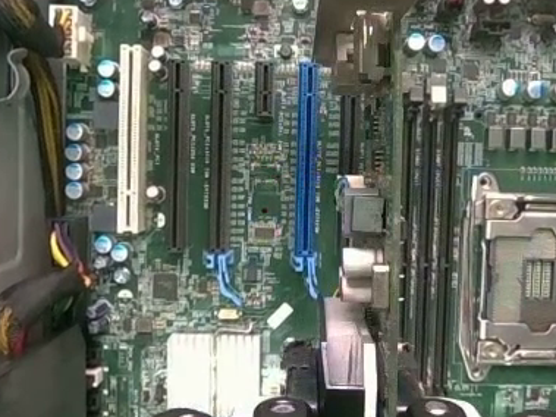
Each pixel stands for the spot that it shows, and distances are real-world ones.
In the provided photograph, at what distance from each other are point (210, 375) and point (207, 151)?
0.350ft

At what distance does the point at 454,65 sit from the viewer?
27.3 cm

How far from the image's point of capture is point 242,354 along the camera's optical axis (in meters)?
0.280

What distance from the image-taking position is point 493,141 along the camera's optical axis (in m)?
0.268

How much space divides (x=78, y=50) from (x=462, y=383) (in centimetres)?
23.9

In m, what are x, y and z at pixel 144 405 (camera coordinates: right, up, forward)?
(-0.065, -0.096, 0.287)

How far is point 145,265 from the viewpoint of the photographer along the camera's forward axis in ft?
0.928

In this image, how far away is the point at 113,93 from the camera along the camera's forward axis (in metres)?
0.270

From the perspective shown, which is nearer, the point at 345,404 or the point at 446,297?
the point at 345,404

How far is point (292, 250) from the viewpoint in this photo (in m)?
0.280

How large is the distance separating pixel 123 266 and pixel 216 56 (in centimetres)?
11.0

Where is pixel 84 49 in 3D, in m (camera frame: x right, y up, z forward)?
(-0.088, 0.073, 0.266)

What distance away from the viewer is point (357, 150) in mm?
274

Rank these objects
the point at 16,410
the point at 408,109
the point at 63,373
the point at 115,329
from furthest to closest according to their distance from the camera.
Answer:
the point at 115,329, the point at 408,109, the point at 63,373, the point at 16,410

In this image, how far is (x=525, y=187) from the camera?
276mm

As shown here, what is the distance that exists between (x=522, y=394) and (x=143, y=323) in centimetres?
19.1

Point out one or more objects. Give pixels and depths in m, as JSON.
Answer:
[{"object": "gpu", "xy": [345, 382], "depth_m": 0.118}]

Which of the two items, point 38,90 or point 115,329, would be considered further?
point 115,329
